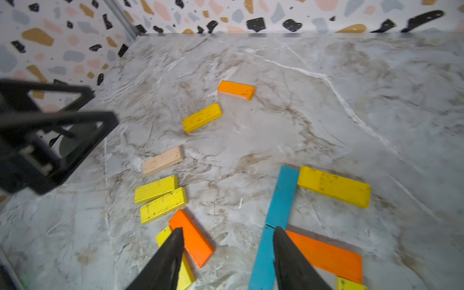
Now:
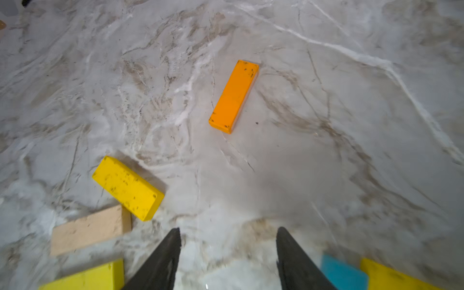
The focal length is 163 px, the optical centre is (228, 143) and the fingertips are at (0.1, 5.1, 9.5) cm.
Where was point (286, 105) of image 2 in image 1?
[268, 100]
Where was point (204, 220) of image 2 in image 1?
[221, 157]
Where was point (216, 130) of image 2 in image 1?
[229, 114]
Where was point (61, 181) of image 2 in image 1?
[143, 143]
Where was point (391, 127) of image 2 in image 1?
[323, 107]
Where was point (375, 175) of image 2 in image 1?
[312, 130]
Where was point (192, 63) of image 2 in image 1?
[217, 81]
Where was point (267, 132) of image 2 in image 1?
[257, 113]
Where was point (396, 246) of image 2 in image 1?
[319, 162]
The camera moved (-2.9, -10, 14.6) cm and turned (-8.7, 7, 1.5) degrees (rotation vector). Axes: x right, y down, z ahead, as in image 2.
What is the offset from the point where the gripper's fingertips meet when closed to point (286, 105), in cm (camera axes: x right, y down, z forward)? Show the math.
In image 1: (268, 100)
Lens distortion: small
Corrected for the turn = (268, 100) rotated by (8.7, -7, -1.5) degrees = (247, 73)
Disparity in x = 247 - 286 = -39 px
Pixels from centre = 247 - 228 = 19 px
Depth = (focal length * move right - pixels from centre * move ahead) / disparity = (163 * (-2.9) - 19 * 14.6) / (-39) = (-472.7 - 277.4) / (-39) = -750.1 / (-39) = 19.2 cm
Right of the camera ≈ 6.8 cm
Down from the camera ≈ -4.2 cm
From the fingertips = (right, down, depth) - fingertips = (6.8, -4.2, 19.2) - (0.1, 5.1, 9.5) = (6.7, -9.3, 9.7) cm
Would closing now pinch that exact spot? no
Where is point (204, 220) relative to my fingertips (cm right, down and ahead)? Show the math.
In image 1: (221, 157)
Lens distortion: small
Corrected for the turn = (221, 157) rotated by (8.7, -7, -1.5) degrees = (201, 133)
Disparity in y = 133 - 220 = -87 px
Pixels from centre = 133 - 143 = -10 px
Depth = (focal length * move down - pixels from centre * move ahead) / disparity = (163 * (-10) - (-10) * 14.6) / (-87) = (-1630 - (-146)) / (-87) = -1484 / (-87) = 17.1 cm
Right of the camera ≈ -2.5 cm
Down from the camera ≈ 7.5 cm
From the fingertips = (right, down, depth) - fingertips = (-2.5, 7.5, 17.1) - (0.1, 5.1, 9.5) = (-2.6, 2.4, 7.6) cm
Would closing now pinch that exact spot? no
